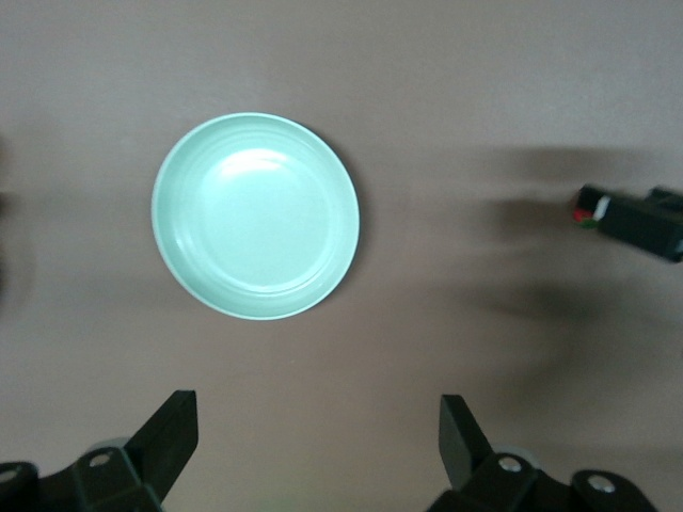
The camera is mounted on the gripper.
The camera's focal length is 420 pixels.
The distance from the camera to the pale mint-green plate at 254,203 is 41.0 centimeters.
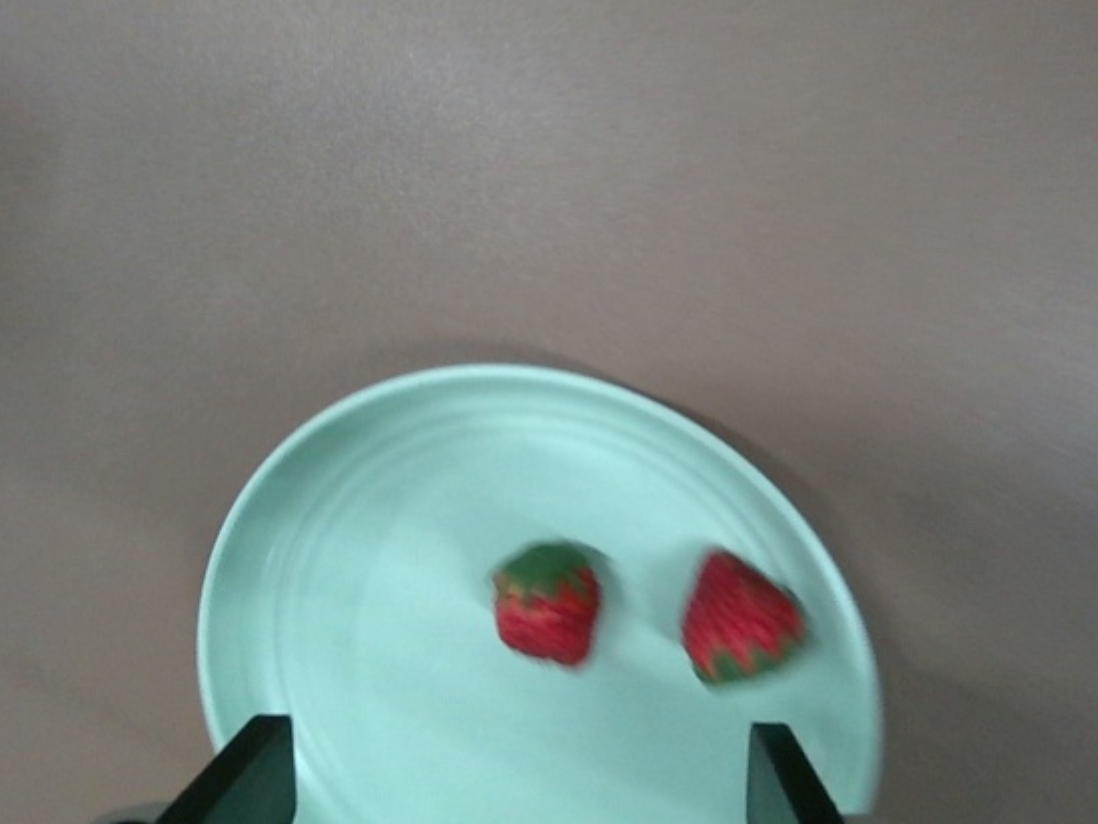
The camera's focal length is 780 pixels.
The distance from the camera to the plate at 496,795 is 25.2 centimeters.
